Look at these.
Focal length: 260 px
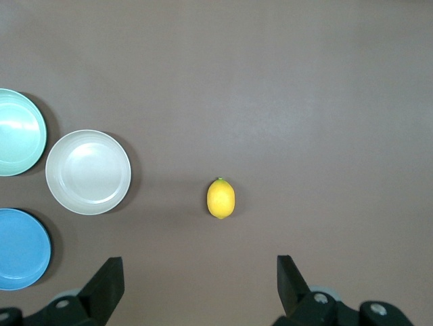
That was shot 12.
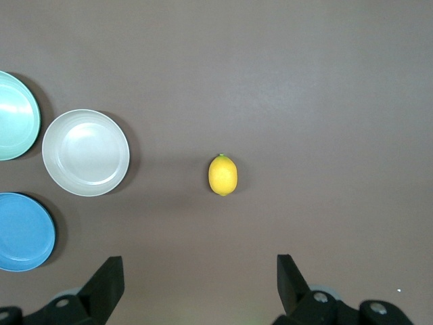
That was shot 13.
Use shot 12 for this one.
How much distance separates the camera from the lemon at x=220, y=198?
0.567 m
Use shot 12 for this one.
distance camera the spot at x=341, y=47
0.613 m
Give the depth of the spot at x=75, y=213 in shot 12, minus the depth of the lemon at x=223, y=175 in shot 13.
0.088 m
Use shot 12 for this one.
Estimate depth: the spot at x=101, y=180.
0.625 m
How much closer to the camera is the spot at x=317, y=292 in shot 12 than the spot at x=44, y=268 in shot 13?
0.545 m
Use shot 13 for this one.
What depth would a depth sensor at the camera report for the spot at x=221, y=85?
0.585 m
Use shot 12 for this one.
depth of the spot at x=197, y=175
0.631 m
